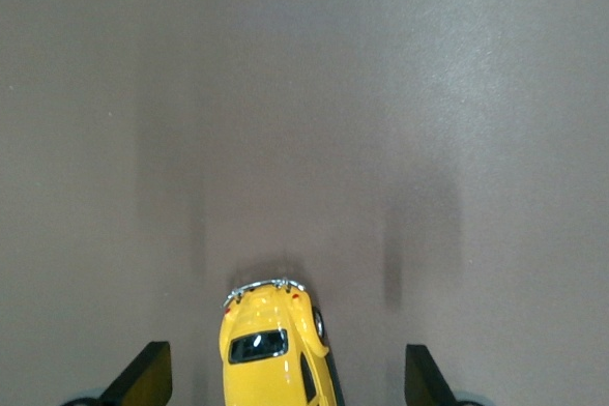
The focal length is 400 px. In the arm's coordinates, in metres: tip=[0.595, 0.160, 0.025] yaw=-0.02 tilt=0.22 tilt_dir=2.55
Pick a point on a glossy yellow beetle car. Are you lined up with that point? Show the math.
Glossy yellow beetle car: pixel (279, 382)
Spot straight below the gripper: (292, 353)
Offset right in the image ≈ -0.003 m
Offset up in the image ≈ -0.008 m
Image right, in the arm's axes = (cos(yaw), sin(yaw)) = (cos(-0.02), sin(-0.02)) = (1.000, -0.020)
Image up, in the arm's axes = (-sin(yaw), cos(yaw)) = (0.020, 1.000)
Move = offset right · image right + offset up · image up = -0.003 · (1.000, -0.020) + (-0.008) · (0.020, 1.000) = (-0.003, -0.008) m
Goal = tip + move = (0.595, 0.160) + (-0.003, -0.008) = (0.592, 0.152) m
Distance to move = √((-0.003)² + (-0.008)²) = 0.009 m
Lined up (within 0.02 m)? 0.009 < 0.02, so yes
